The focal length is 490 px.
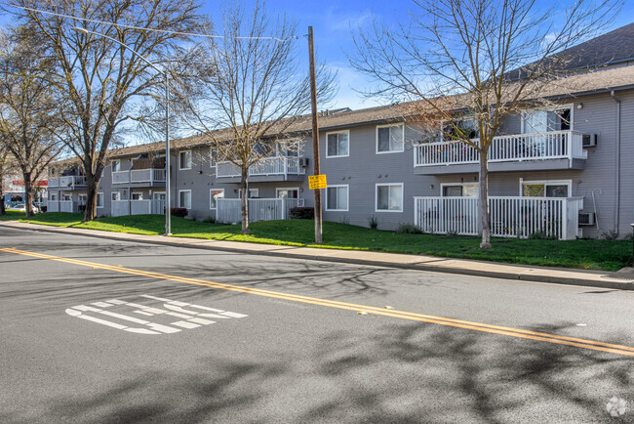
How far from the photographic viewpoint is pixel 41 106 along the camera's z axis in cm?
2869

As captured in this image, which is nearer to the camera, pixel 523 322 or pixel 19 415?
pixel 19 415

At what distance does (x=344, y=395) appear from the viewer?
4078 millimetres

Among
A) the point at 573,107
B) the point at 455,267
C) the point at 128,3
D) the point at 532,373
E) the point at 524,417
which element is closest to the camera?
the point at 524,417

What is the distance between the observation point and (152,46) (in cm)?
2908

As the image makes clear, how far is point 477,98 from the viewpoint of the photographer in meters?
14.2

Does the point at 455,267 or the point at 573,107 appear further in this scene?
the point at 573,107

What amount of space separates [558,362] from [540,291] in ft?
14.6

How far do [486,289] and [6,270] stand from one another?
1085 centimetres

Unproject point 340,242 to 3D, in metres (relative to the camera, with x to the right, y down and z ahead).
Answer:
(0.86, 1.10, 17.47)

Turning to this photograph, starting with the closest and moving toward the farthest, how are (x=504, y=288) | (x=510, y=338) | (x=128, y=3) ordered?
1. (x=510, y=338)
2. (x=504, y=288)
3. (x=128, y=3)

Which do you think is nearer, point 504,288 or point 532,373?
point 532,373

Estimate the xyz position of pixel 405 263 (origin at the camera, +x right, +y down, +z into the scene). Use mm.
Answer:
(2263, 1313, 12461)

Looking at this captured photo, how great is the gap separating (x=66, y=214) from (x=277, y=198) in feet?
77.0

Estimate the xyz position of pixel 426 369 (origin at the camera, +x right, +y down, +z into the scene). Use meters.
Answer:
(1.05, 1.50, 4.64)

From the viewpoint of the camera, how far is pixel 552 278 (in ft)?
33.1

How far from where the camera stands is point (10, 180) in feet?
239

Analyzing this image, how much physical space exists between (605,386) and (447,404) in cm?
147

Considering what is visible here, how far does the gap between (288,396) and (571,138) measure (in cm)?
1611

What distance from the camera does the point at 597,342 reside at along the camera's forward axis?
545cm

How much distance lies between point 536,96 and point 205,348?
13.0 m

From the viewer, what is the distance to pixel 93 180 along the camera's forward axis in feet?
107

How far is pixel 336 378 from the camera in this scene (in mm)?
4445
